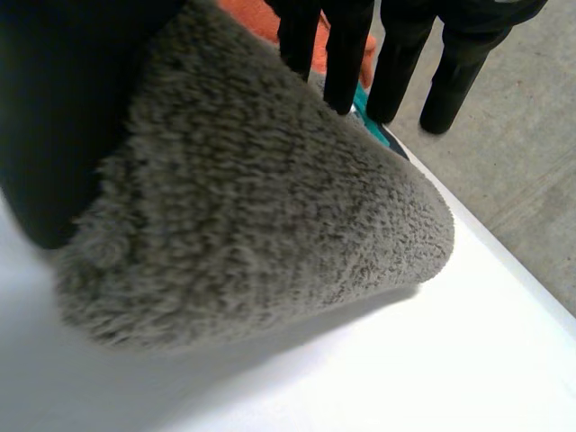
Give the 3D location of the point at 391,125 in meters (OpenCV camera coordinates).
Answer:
(0.235, -0.193, 0.779)

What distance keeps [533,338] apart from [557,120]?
1.449ft

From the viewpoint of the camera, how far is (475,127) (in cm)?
66.0

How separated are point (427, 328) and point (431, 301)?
0.111 feet

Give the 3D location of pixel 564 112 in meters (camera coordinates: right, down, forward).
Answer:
(0.455, -0.164, 0.570)

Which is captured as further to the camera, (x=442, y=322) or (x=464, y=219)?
(x=464, y=219)

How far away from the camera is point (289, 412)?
0.379 feet

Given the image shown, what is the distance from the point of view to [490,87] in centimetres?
64.8

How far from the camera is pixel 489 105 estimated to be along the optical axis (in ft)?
2.125

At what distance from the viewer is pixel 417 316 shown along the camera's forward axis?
20.5 centimetres

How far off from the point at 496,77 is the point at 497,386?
2.042 feet

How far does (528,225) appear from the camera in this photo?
59.0 centimetres

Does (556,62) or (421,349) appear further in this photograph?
(556,62)

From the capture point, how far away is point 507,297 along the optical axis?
35.0 cm

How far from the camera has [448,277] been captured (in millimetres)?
284

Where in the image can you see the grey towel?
(253, 207)

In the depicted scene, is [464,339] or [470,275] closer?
[464,339]
